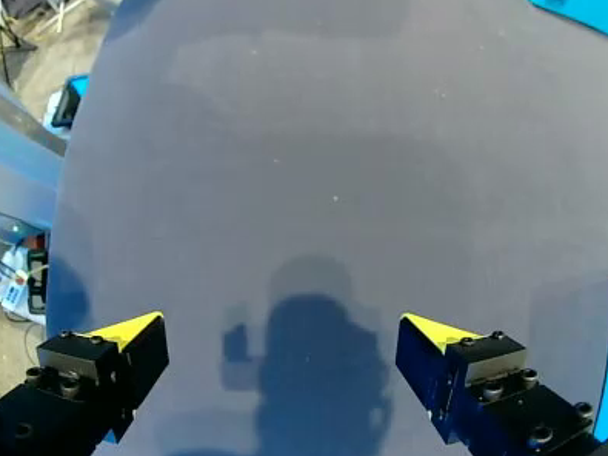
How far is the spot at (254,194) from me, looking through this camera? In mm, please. 282
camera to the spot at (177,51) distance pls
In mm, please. 318
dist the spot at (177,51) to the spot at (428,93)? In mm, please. 286
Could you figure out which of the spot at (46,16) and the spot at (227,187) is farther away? spot at (46,16)
